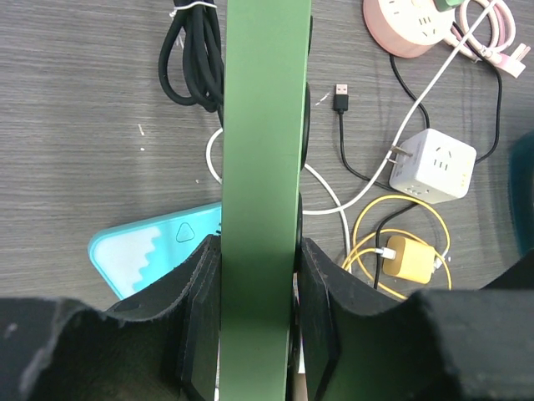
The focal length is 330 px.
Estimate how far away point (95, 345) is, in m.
0.040
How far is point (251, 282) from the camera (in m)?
0.123
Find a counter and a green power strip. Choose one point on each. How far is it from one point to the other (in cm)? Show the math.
Counter: at (83, 125), depth ~ 28.0 cm
Green power strip: at (263, 125), depth ~ 11.3 cm
Offset in the image plane ~ 16.2 cm
Depth offset = 28.0 - 11.3 = 16.7 cm
Total distance = sqrt(offset in the image plane**2 + depth offset**2) = sqrt(16.2**2 + 16.7**2) = 23.3 cm
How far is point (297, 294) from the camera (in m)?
0.132
